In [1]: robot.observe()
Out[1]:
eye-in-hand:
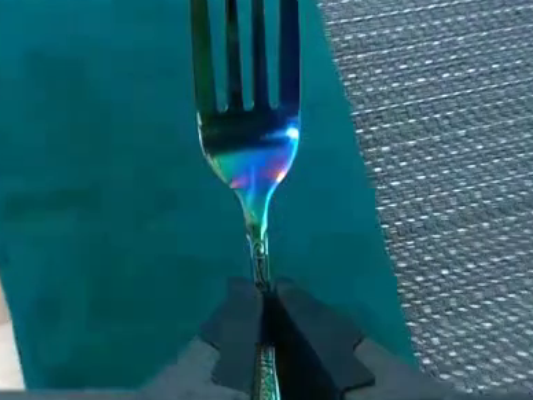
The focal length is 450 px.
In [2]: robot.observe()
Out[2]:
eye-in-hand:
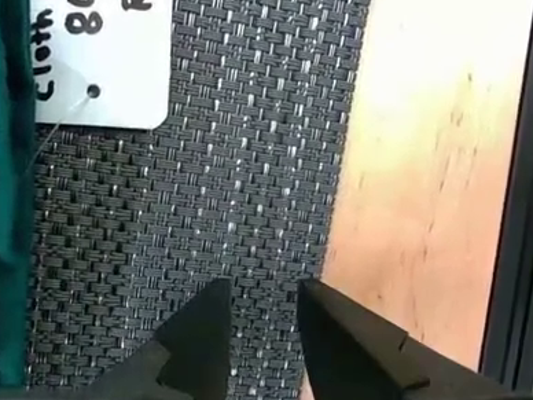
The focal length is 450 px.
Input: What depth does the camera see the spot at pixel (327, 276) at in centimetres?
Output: 12.6
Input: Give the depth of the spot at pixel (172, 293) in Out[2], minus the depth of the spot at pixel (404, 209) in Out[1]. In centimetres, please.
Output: -5.8
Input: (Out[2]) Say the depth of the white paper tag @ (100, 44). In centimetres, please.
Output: 10.2
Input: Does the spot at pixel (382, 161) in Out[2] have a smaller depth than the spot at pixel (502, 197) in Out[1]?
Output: Yes
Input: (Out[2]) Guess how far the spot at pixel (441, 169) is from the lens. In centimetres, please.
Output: 13.5
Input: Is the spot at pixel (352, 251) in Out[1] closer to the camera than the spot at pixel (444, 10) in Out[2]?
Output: No
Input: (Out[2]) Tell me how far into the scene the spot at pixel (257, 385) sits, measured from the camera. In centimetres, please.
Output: 12.1
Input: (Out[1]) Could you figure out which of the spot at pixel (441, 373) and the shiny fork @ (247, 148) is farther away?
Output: spot at pixel (441, 373)
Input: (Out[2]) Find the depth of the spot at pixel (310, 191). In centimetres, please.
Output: 12.1
